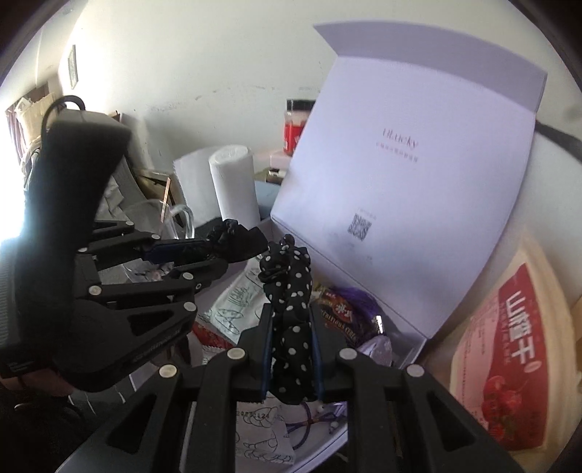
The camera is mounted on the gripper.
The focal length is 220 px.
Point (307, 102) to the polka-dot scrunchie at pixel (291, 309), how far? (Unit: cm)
34.5
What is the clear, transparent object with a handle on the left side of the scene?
A clear jug
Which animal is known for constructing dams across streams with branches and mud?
The beaver is known for constructing dams across streams.
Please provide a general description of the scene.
A black robotic gripper is positioned over an open, pale box containing assorted packets and other small items. A piece of black fabric with white dots hangs in front of the box. White rolls, a clear jug and a jar are visible behind it, and a red and cream package stands to the right.
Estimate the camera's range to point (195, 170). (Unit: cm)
27.7
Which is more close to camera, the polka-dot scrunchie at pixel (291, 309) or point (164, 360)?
polka-dot scrunchie at pixel (291, 309)
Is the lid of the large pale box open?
Yes, the lid of the box is open.
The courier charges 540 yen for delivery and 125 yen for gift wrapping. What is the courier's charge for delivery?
540 yen
